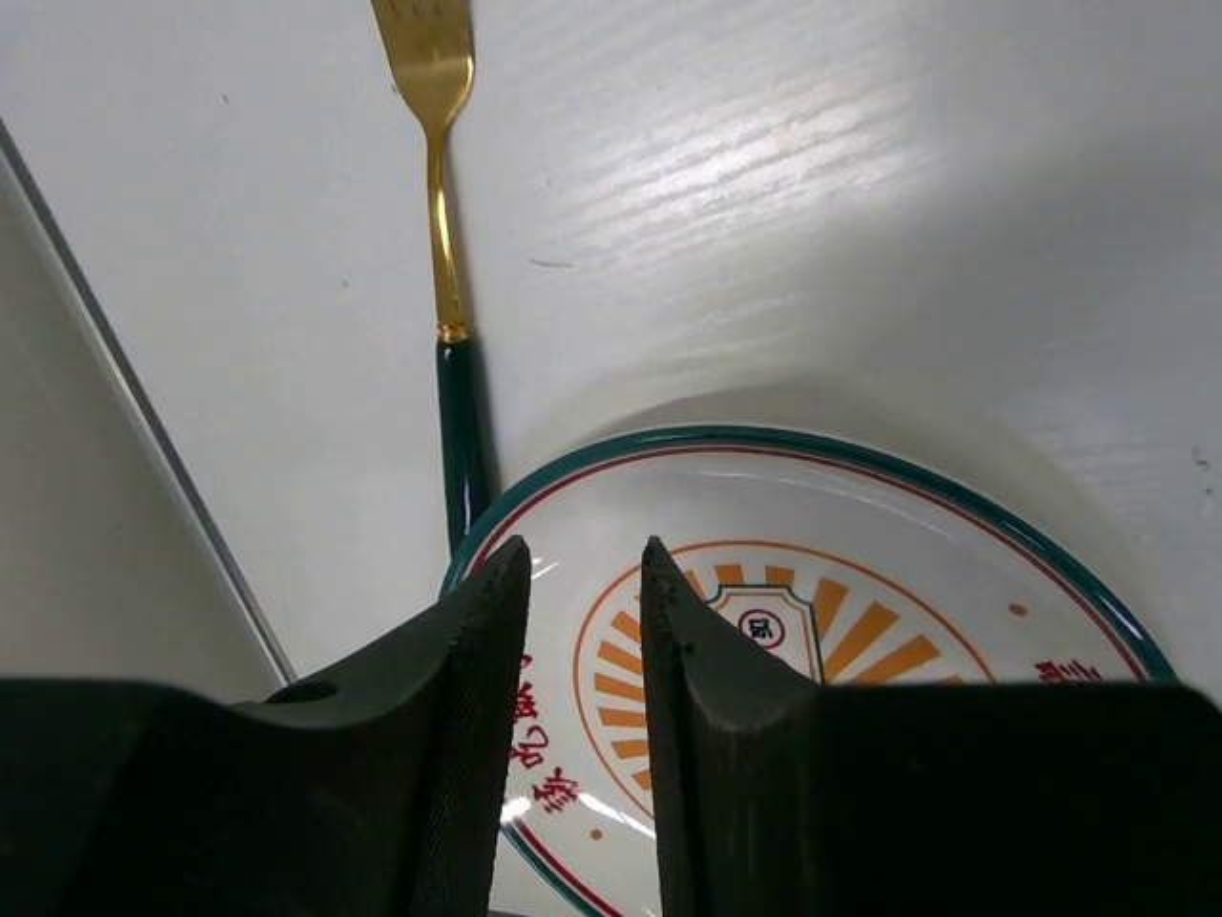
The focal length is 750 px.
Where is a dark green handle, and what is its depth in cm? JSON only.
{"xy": [464, 457], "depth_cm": 21.3}
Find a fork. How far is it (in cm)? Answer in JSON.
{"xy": [426, 33], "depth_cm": 17.5}
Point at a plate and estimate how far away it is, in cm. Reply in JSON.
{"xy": [871, 572], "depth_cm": 18.3}
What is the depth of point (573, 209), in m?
0.18
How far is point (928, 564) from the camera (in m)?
0.18
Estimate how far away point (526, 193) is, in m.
0.18
